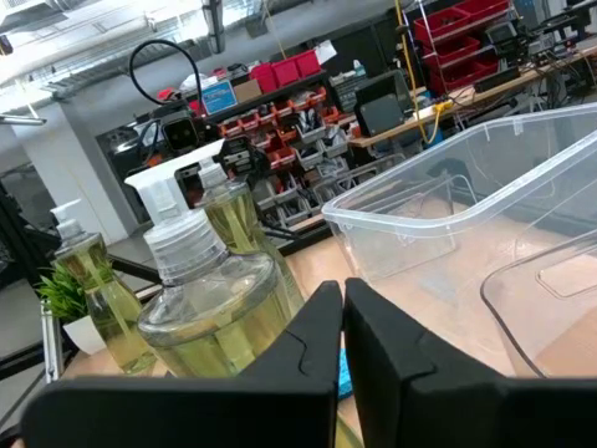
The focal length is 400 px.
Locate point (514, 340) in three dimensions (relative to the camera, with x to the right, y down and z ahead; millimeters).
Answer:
(163, 88, 299)

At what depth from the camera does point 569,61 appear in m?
2.385

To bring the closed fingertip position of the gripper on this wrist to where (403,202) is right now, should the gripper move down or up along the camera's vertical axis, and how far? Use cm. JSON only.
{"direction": "up", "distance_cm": 4.2}

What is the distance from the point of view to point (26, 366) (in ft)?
2.425

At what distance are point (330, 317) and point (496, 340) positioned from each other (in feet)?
0.908

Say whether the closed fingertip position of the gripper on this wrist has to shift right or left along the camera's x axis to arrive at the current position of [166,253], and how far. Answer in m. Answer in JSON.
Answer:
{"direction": "left", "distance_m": 0.061}

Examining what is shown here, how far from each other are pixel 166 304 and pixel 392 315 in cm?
10.3

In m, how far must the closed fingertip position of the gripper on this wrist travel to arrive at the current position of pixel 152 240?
0.081

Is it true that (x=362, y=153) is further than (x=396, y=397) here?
Yes

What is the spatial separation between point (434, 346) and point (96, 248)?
22.03 inches

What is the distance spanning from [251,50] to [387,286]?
5.210 m

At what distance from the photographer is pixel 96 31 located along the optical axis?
429.2 centimetres

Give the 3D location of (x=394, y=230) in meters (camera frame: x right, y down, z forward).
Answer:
(0.067, 0.005, 0.276)

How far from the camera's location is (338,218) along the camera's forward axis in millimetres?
346

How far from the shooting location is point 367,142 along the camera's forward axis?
2.342 metres

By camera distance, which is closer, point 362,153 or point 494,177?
point 494,177

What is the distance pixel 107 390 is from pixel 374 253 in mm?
319

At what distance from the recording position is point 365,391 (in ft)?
0.260

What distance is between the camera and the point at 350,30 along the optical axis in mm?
4951

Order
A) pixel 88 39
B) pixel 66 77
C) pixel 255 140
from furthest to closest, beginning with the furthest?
1. pixel 66 77
2. pixel 88 39
3. pixel 255 140

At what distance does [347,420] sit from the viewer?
1.081 feet

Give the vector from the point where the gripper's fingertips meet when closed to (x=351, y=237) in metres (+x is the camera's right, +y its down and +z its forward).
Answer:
(0.036, -0.008, 0.243)

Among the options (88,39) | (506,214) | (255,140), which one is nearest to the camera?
(506,214)

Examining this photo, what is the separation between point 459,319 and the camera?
310 millimetres

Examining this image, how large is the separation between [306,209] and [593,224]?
2.141 m

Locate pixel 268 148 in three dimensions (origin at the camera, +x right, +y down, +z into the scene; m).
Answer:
(-0.181, -0.451, 2.406)

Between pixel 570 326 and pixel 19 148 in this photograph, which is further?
pixel 19 148
